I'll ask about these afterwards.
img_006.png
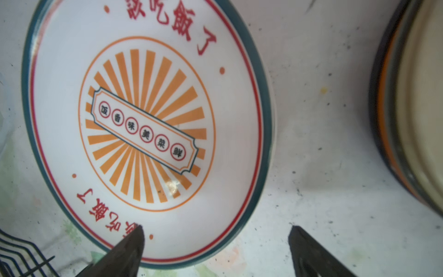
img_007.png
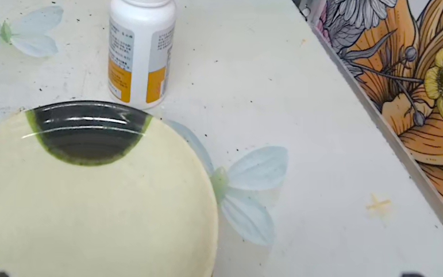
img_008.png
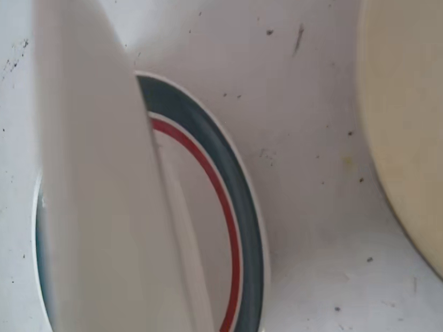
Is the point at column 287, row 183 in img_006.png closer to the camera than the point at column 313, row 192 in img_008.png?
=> yep
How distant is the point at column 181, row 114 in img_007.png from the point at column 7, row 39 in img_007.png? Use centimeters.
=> 17.7 centimeters
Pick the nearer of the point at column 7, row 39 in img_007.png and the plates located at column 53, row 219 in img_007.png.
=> the plates located at column 53, row 219 in img_007.png
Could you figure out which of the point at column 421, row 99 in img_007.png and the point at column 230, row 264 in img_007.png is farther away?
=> the point at column 421, row 99 in img_007.png
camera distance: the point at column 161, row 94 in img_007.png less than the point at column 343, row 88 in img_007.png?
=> yep
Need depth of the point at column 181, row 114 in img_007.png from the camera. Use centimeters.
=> 32.5 centimeters
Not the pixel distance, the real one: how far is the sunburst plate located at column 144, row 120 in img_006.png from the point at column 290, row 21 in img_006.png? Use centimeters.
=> 11.5 centimeters
